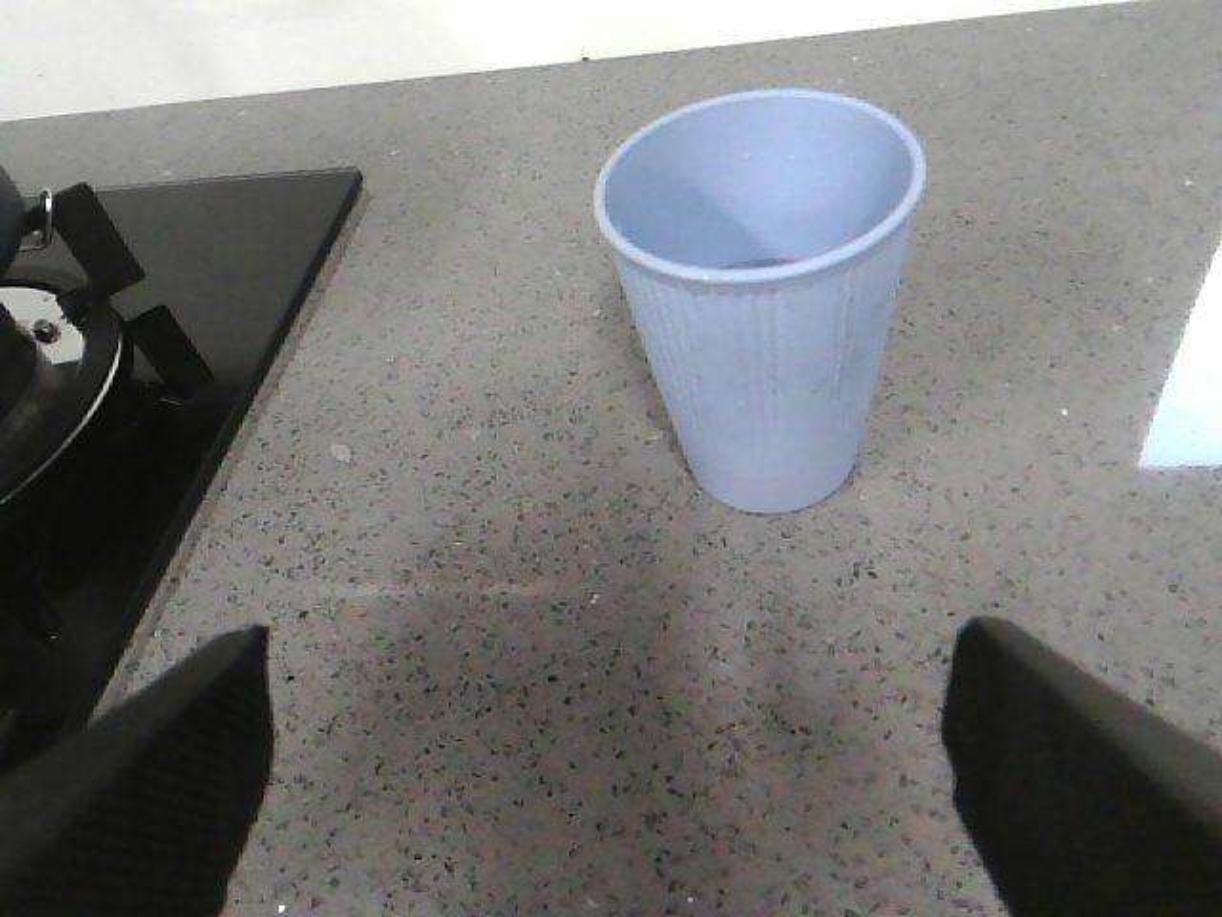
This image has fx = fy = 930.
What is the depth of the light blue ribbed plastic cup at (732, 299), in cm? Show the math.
Physical size ≈ 11.4 cm
Edges: (691, 469), (783, 90)
Apparent size = √((783 − 691)² + (469 − 90)²) = 390 px
Depth = focal length × physical size ÷ apparent size = 930 × 11.4 ÷ 390 = 27.2 cm
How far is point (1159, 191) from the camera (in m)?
0.373
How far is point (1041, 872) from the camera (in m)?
0.098
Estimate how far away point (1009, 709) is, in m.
0.103
